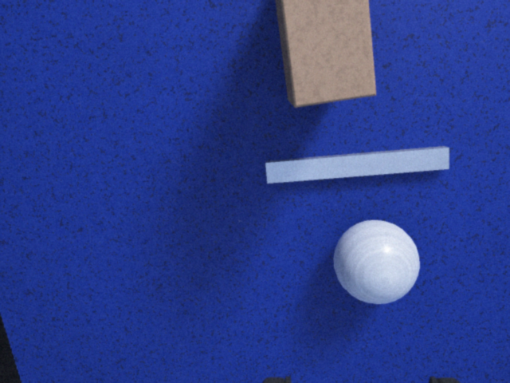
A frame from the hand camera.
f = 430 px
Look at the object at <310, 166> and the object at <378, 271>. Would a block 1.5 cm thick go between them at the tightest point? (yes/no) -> Yes.
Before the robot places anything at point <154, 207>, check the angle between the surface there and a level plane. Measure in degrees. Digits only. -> 0
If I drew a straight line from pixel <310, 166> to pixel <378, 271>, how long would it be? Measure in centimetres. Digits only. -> 8.5
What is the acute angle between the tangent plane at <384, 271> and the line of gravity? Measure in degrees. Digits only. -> 81
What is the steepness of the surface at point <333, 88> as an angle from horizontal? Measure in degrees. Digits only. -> 0
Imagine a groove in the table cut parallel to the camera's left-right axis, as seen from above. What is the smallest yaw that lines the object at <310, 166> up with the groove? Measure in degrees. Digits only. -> 5
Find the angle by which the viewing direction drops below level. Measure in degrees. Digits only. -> 76
